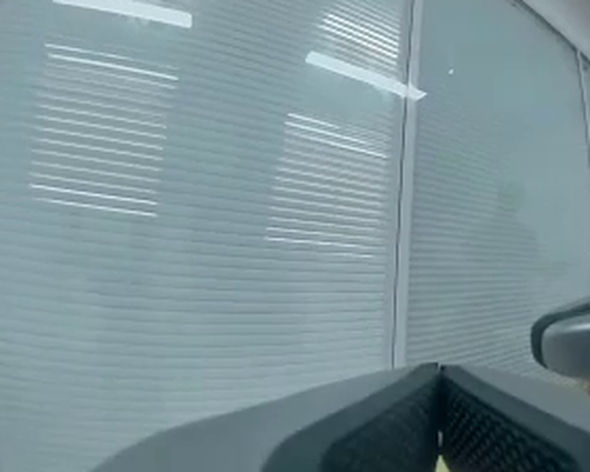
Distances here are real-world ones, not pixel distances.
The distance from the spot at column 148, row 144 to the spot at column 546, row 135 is 133.4 centimetres.
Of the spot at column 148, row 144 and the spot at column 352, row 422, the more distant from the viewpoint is the spot at column 148, row 144.
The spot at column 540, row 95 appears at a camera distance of 95.5 centimetres.
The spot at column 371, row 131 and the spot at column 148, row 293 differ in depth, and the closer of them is the spot at column 148, row 293.
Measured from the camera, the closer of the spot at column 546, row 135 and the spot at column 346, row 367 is the spot at column 346, row 367.
